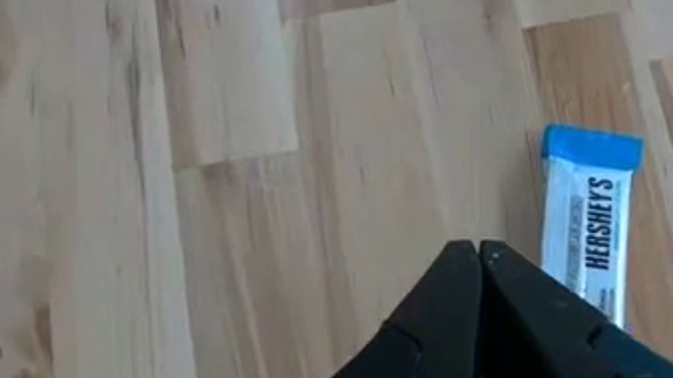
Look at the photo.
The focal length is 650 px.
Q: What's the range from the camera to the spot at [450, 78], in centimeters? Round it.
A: 23 cm
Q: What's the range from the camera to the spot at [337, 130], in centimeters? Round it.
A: 23 cm
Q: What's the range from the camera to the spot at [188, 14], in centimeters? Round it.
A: 25 cm
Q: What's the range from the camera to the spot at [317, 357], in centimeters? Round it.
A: 22 cm
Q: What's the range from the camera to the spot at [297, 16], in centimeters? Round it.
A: 24 cm
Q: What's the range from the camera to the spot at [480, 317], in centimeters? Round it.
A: 8 cm
